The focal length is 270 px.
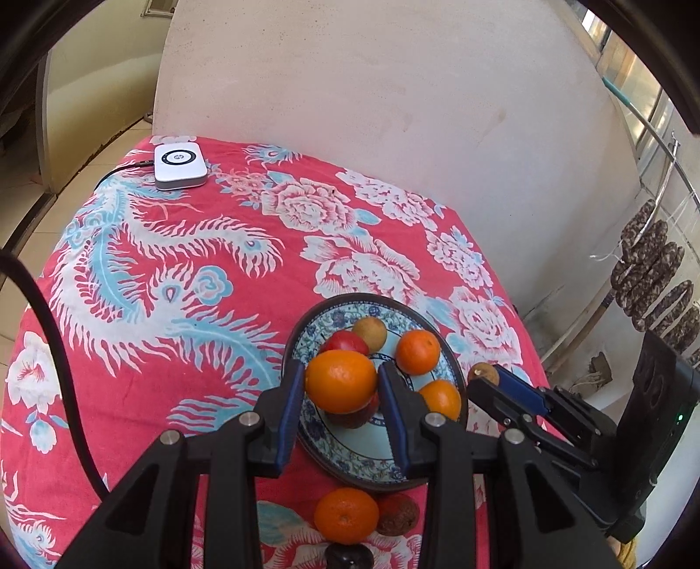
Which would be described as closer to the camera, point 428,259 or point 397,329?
point 397,329

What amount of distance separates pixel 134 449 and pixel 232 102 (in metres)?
0.39

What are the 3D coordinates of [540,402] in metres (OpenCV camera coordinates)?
(0.144, 0.073, 0.139)

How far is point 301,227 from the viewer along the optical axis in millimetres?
262

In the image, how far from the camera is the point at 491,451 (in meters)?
0.06

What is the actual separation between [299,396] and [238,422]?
0.099 feet

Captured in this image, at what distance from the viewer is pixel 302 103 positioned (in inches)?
11.59

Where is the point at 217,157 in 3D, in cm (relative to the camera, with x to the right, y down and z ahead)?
(-15.5, -18.3, 28.6)

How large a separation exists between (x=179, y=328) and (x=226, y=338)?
0.03 m

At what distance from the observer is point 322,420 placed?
0.497 feet

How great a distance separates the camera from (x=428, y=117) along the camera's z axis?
328mm

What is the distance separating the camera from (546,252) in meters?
0.64

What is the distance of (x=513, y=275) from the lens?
2.329ft

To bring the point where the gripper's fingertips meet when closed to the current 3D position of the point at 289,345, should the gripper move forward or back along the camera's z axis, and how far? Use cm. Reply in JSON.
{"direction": "forward", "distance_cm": 3.0}

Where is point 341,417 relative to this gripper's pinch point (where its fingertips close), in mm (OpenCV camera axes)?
(2, 35, 18)

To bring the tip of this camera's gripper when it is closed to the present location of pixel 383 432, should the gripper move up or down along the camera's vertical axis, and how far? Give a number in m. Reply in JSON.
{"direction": "down", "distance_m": 0.054}

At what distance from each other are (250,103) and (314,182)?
15.0 centimetres

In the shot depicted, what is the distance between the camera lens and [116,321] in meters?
0.13

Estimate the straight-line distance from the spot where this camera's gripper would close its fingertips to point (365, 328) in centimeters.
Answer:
5.5

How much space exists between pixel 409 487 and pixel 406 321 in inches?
5.28

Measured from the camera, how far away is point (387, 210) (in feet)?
1.18

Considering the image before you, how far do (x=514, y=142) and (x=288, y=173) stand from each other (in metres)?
0.42

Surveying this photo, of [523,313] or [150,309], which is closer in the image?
[150,309]

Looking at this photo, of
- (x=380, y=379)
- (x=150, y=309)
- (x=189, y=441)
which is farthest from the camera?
(x=150, y=309)

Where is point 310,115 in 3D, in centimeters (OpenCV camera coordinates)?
(-3.8, -25.8, 31.0)

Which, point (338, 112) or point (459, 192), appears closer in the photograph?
point (338, 112)

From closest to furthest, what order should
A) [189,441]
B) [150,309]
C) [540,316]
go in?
[189,441], [150,309], [540,316]
